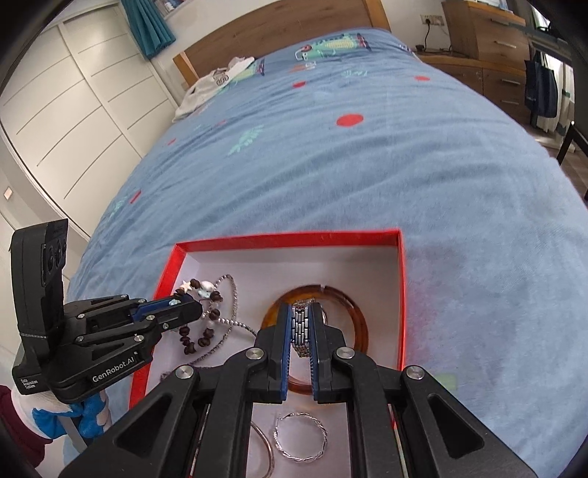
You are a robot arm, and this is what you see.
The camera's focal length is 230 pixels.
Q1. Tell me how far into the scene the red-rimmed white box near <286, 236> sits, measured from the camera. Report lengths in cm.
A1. 15.9 centimeters

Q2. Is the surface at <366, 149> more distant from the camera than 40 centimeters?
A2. no

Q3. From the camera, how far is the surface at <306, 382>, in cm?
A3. 12.6 centimeters

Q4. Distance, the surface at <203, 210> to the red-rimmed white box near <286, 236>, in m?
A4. 0.180 meters

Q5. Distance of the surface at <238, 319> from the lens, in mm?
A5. 176 millimeters

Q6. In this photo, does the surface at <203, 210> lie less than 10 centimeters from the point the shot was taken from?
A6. no

